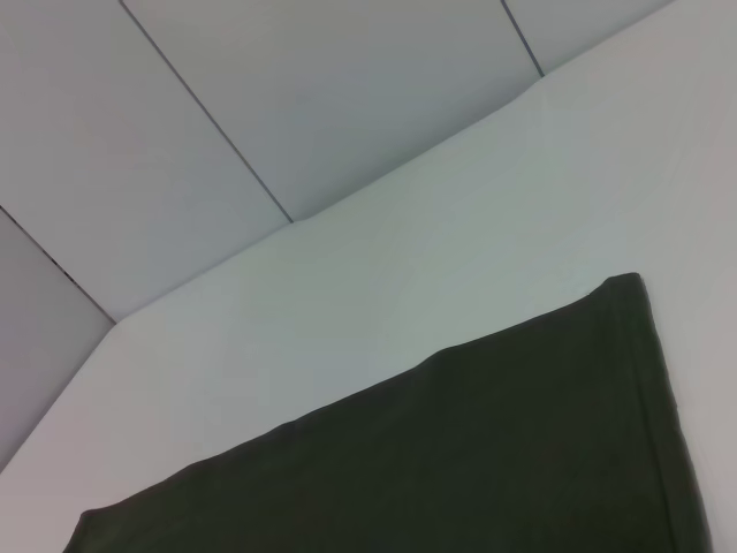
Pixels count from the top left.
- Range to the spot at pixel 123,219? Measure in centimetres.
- 104.1 cm
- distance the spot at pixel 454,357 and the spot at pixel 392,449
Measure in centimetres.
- 8.1 cm
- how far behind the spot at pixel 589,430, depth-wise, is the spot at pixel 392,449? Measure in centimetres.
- 8.8 cm
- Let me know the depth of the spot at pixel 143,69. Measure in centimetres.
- 89.4 cm
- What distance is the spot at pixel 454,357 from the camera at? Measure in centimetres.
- 48.7 cm
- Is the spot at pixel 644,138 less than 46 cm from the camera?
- No
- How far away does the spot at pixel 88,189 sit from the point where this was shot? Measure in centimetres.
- 101.9 cm
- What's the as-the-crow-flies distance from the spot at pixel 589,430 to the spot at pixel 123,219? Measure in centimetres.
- 85.1 cm
